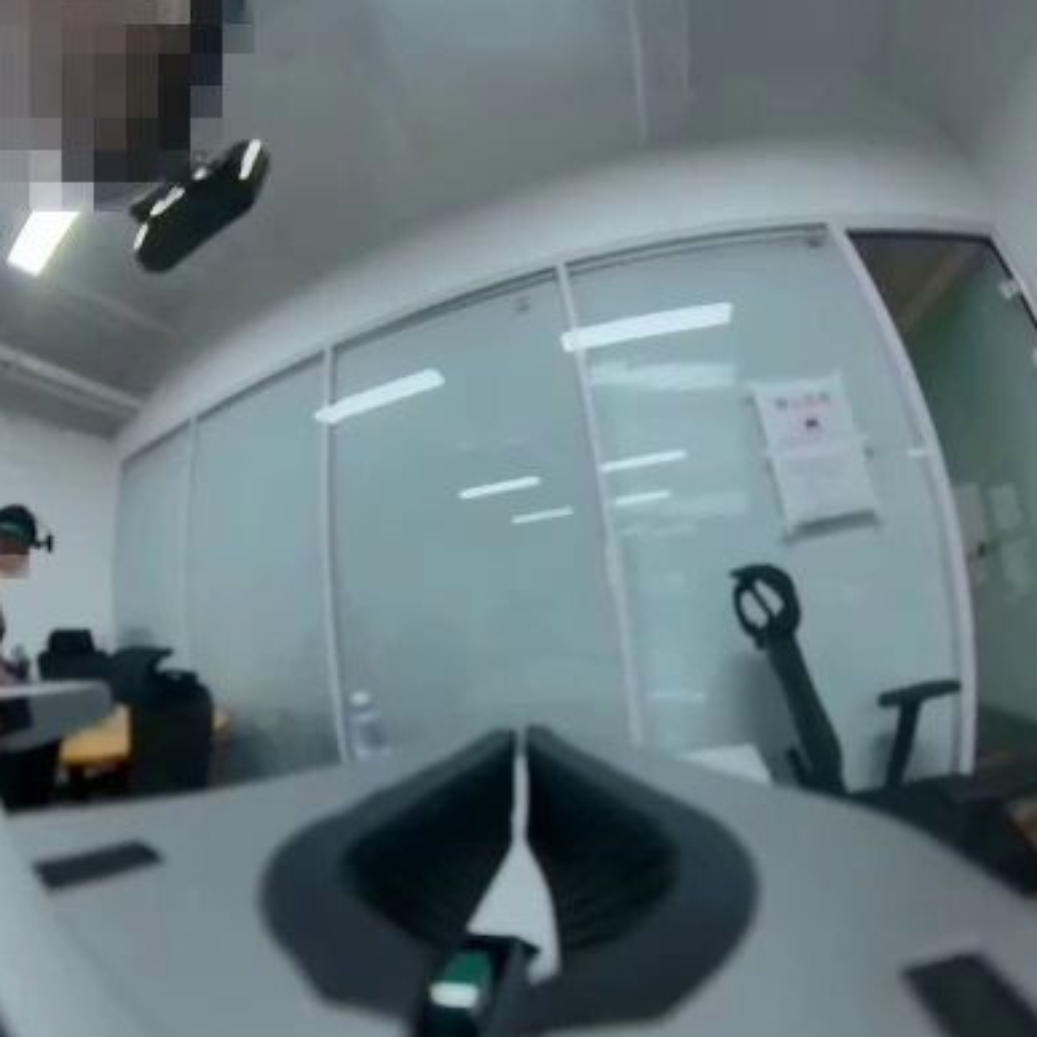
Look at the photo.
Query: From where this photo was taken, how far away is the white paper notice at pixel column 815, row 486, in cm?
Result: 105.8 cm.
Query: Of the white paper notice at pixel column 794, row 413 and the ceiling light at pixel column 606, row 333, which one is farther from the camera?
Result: The ceiling light.
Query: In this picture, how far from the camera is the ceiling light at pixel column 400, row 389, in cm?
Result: 153.3 cm.
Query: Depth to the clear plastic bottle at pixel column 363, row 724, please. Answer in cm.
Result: 76.2 cm.
